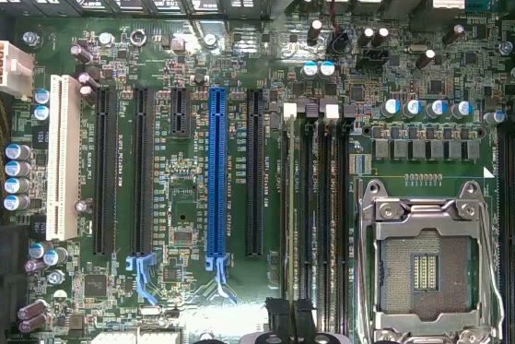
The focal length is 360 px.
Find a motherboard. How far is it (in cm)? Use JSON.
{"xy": [223, 167], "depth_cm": 20.0}
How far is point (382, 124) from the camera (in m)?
0.207
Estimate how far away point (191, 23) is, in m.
0.207
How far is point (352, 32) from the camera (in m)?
0.208
